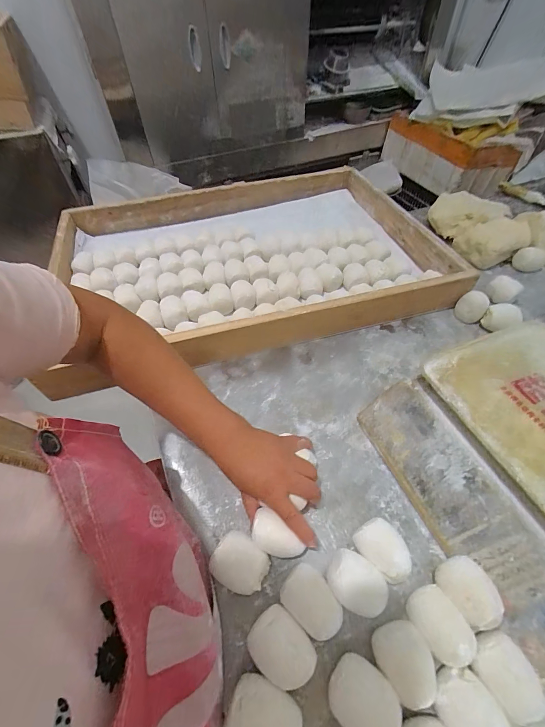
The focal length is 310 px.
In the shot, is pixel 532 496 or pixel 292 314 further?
pixel 292 314

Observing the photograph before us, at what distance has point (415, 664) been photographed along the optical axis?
0.28 metres

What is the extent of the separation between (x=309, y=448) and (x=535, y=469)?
0.25 metres

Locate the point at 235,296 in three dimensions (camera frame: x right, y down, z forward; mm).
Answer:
(-75, -131, 623)

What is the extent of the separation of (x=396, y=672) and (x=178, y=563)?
0.754ft

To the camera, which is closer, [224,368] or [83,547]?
[83,547]

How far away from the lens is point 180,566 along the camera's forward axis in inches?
10.30

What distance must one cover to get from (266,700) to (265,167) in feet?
5.59

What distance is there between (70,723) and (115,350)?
0.891 ft

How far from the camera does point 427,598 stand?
0.32 m

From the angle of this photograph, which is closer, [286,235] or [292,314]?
[292,314]

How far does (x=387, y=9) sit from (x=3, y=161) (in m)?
1.62

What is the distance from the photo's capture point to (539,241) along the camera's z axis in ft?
2.42

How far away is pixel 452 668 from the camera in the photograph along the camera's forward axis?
28.6 centimetres

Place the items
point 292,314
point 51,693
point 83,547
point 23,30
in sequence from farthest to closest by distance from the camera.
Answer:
1. point 23,30
2. point 292,314
3. point 83,547
4. point 51,693

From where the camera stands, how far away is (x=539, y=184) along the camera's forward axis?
103.9 centimetres

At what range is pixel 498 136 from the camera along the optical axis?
1379 millimetres

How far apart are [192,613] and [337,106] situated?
1.92m

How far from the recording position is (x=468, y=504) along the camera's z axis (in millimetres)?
362

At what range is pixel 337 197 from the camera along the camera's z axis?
908 millimetres

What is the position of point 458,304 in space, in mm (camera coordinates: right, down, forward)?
(369, -116, 623)

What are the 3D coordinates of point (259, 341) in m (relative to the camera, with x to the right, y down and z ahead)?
(-0.023, -0.037, 0.544)

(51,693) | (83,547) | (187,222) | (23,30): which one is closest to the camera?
(51,693)
